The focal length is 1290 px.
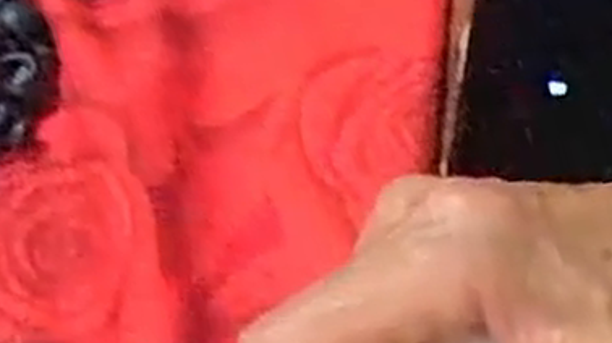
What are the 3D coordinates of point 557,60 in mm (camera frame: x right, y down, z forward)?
(149, -66, 757)

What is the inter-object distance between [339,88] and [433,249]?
13.1 cm

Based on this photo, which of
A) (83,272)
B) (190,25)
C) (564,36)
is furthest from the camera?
(564,36)

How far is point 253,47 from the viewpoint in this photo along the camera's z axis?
370 mm

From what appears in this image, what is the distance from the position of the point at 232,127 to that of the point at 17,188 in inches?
2.32

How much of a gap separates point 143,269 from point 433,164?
82mm

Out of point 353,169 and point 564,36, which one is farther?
point 564,36

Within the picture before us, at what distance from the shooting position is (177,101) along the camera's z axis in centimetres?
35.9

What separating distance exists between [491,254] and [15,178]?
165 mm

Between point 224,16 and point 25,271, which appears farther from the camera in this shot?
point 224,16

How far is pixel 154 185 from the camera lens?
340mm

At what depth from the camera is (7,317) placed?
0.332 metres

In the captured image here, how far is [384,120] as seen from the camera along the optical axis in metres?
0.351

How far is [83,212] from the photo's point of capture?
34.3cm

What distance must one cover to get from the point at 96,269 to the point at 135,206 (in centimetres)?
1.9

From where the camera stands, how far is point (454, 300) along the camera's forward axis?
236 mm

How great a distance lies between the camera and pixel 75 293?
0.330 meters

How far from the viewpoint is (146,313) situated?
0.319 metres

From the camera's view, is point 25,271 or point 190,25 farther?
point 190,25

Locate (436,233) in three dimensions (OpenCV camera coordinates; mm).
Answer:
(24, 11, 237)

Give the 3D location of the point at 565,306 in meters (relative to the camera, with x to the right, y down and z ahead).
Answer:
(0.049, 0.025, 0.238)

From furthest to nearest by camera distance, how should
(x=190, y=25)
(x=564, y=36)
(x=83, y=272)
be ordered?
1. (x=564, y=36)
2. (x=190, y=25)
3. (x=83, y=272)

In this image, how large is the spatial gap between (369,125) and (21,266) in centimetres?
9.8
